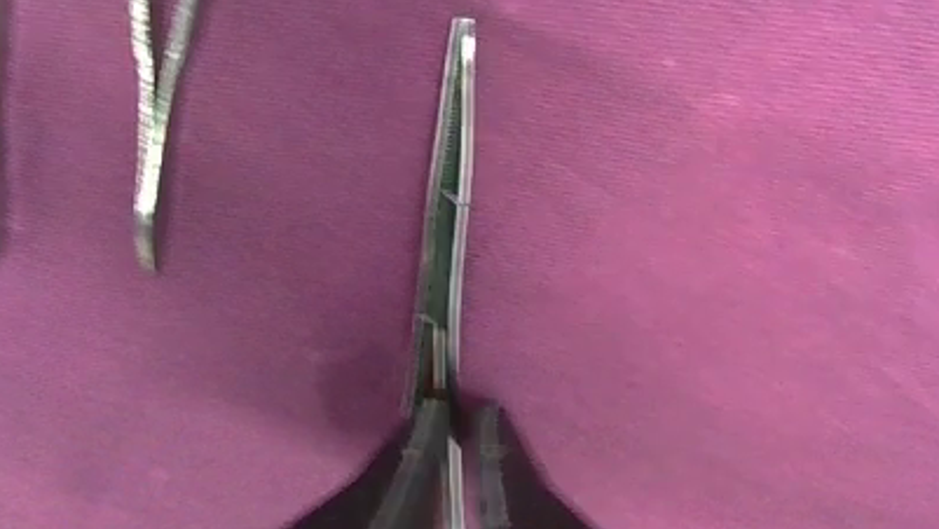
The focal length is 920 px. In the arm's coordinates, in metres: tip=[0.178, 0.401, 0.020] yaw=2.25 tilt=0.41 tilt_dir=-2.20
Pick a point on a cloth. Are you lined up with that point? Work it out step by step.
Cloth: pixel (874, 104)
Going straight down, the gripper lands at: (461, 428)
Gap right in the image ≈ 0.055 m
Gap up in the image ≈ 0.056 m
Image right, in the arm's axes = (cos(yaw), sin(yaw)) = (cos(2.25), sin(2.25)) = (-0.628, 0.778)
Image up, in the arm's axes = (-sin(yaw), cos(yaw)) = (-0.778, -0.628)
Move = gap right × image right + gap up × image up = 0.055 × (-0.628, 0.778) + 0.056 × (-0.778, -0.628) = (-0.078, 0.008) m
New position = tip + move = (0.178, 0.401) + (-0.078, 0.008) = (0.100, 0.409) m
Distance to move = √((-0.078)² + 0.008²) = 0.078 m
Lined up (within 0.02 m)? 0.078 ≥ 0.02, so no
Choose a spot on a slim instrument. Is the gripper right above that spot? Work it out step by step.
Slim instrument: pixel (448, 174)
Going straight down, the gripper lands at: (461, 428)
Gap right in the image ≈ 0.000 m
Gap up in the image ≈ 0.044 m
Image right, in the arm's axes = (cos(yaw), sin(yaw)) = (cos(2.25), sin(2.25)) = (-0.628, 0.778)
Image up, in the arm's axes = (-sin(yaw), cos(yaw)) = (-0.778, -0.628)
Move = gap right × image right + gap up × image up = 0.000 × (-0.628, 0.778) + 0.044 × (-0.778, -0.628) = (-0.034, -0.028) m
New position = tip + move = (0.178, 0.401) + (-0.034, -0.028) = (0.144, 0.373) m
Distance to move = √((-0.034)² + (-0.028)²) = 0.044 m
Lined up (within 0.02 m)? 0.044 ≥ 0.02, so no
